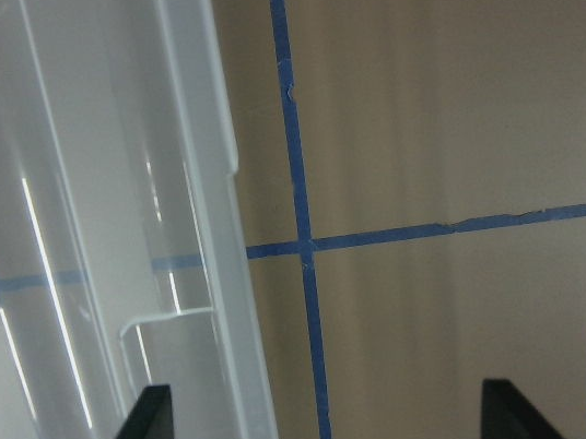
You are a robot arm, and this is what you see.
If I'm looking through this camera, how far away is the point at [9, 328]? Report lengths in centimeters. 38.2 centimetres
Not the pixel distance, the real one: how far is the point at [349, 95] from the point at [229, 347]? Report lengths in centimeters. 21.7 centimetres
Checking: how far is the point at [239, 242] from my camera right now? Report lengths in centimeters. 19.8 centimetres
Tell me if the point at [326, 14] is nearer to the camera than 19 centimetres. no
